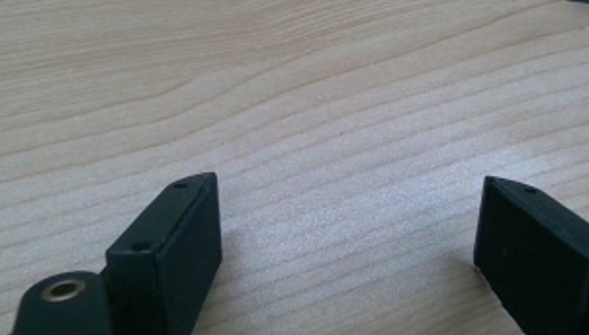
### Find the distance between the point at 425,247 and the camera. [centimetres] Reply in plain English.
From the viewpoint of this photo, the point at 425,247 is 11.1 cm away.

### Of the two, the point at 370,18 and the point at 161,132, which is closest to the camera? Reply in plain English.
Measured from the camera, the closer of the point at 370,18 and the point at 161,132 is the point at 161,132.

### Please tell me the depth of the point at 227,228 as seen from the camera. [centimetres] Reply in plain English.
Measured from the camera, the point at 227,228 is 11.4 cm away.

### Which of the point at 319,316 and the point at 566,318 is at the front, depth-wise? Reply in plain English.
For the point at 319,316 versus the point at 566,318, closer to the camera is the point at 566,318.

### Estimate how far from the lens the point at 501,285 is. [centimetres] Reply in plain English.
From where the picture was taken, the point at 501,285 is about 8.2 cm away.

